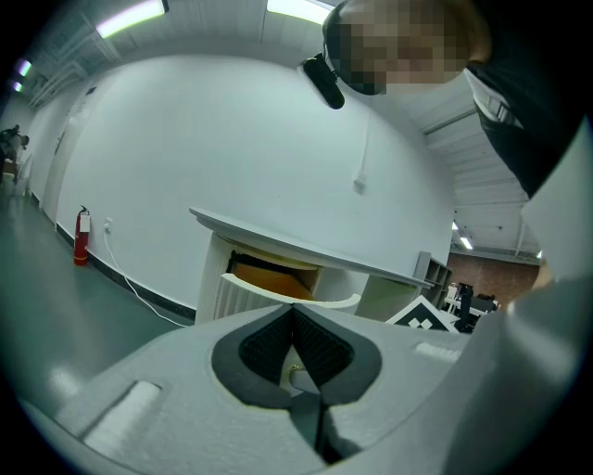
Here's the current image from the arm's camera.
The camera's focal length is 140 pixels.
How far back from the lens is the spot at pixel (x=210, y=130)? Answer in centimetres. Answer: about 71.7 centimetres
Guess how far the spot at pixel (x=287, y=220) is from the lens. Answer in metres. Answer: about 0.876 metres
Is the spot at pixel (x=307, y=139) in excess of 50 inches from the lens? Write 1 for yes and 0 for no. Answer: 0
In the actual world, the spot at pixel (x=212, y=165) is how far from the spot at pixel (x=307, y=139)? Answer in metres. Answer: about 0.653 metres
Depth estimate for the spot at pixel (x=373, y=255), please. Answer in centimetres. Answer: about 105.7 centimetres
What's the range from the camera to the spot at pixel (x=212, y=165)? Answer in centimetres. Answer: about 74.7 centimetres
